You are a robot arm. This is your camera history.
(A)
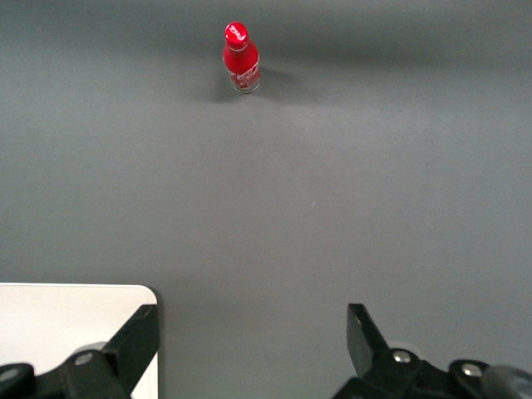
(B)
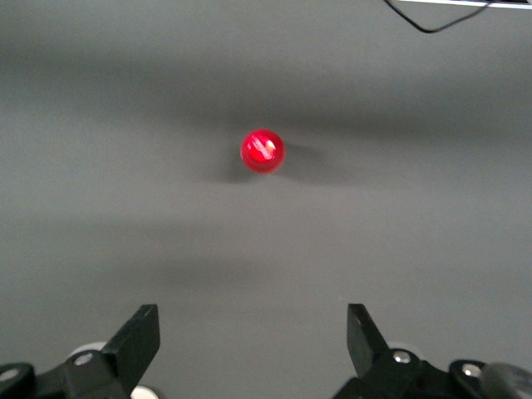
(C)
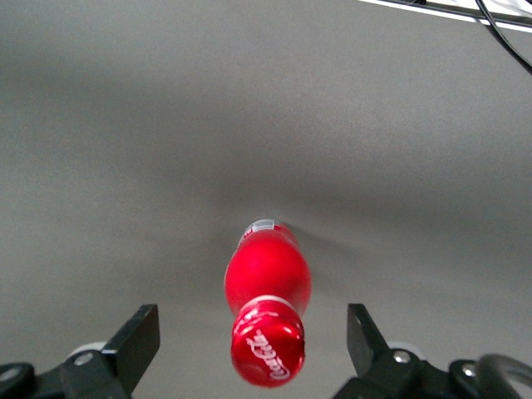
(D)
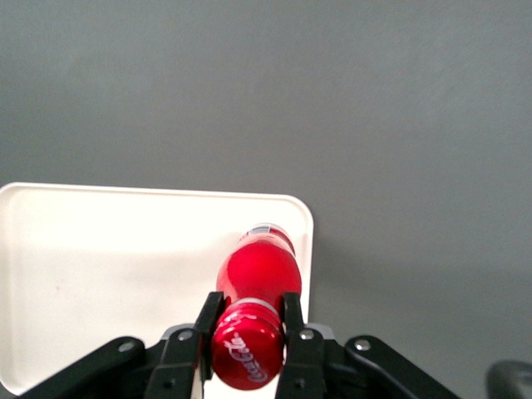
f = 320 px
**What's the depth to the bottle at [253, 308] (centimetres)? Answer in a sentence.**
Its depth is about 12.5 cm.

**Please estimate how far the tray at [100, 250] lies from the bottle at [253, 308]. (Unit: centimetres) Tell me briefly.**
Estimated: 32.8 cm.

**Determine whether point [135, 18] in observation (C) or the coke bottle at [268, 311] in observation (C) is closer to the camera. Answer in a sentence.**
The coke bottle at [268, 311] in observation (C) is closer.

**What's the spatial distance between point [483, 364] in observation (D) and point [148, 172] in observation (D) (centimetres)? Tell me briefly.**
Best guess: 47.1 cm.

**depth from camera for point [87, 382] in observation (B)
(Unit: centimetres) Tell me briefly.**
Roughly 8.7 cm from the viewpoint.

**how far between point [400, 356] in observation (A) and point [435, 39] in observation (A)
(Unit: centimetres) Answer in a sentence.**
That's roughly 65.0 cm.

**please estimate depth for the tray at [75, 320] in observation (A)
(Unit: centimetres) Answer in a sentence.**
It's about 59.0 cm away.

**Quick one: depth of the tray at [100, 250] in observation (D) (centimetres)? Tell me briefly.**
About 38.6 cm from the camera.

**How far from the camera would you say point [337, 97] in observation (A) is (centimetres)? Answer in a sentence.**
Point [337, 97] in observation (A) sits about 58.0 cm away.

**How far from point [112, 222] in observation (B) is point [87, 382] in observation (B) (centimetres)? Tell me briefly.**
Approximately 44.3 cm.

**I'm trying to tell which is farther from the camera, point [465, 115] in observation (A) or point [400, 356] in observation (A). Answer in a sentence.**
Point [465, 115] in observation (A) sits farther back.

